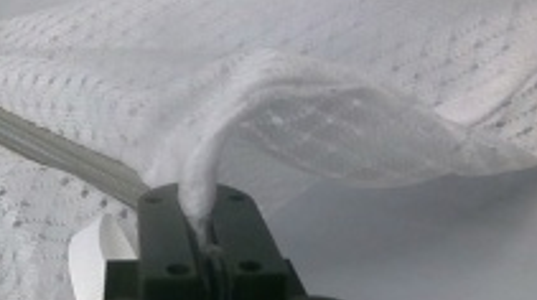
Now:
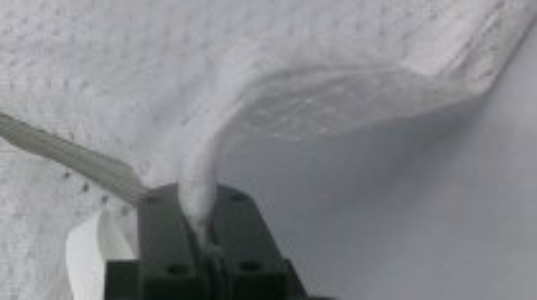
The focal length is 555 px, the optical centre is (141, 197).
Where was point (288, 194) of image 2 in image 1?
[367, 270]
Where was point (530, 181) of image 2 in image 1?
out of view
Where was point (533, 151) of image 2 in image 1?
out of view
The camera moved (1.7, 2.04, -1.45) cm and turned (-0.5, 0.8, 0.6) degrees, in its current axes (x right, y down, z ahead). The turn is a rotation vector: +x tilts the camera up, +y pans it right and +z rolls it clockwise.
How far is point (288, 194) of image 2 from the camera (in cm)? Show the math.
Same point in image 1: (367, 270)
Lens distortion: small
Without the rotation = (367, 270) rotated by (0.5, -0.8, -0.6) degrees = (358, 262)
Parallax in x = 358 - 288 = 70 px
Pixels from centre = 358 - 141 = 217 px
Depth = (focal length * move right - pixels from centre * move ahead) / parallax = (555 * 1.7 - 217 * (-1.45)) / 70 = (943.5 - (-314.65)) / 70 = 1258.15 / 70 = 18.0 cm
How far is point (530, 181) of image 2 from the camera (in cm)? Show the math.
Same point in image 1: out of view, so can't triangulate
Depth ~ 13.6 cm
